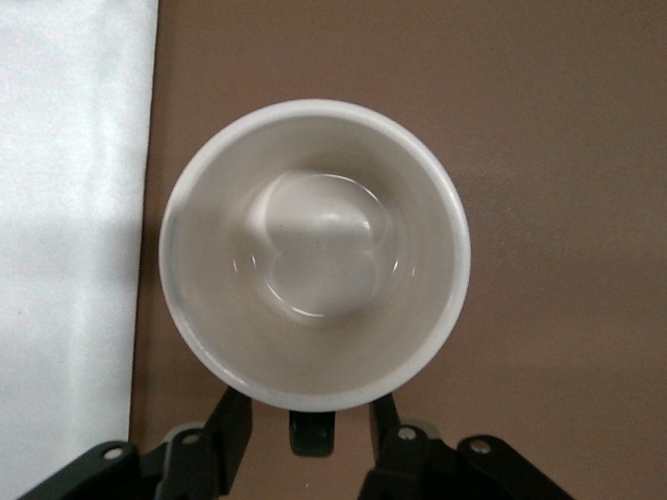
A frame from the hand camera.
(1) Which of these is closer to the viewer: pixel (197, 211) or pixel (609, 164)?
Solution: pixel (197, 211)
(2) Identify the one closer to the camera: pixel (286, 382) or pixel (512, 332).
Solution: pixel (286, 382)
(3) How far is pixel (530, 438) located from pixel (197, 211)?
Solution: 0.199 metres
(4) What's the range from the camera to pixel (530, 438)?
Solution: 0.209 metres
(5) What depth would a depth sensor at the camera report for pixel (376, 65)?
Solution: 0.199 metres
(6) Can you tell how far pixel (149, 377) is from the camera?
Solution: 0.211 metres
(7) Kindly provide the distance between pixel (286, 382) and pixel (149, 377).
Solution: 0.114 metres
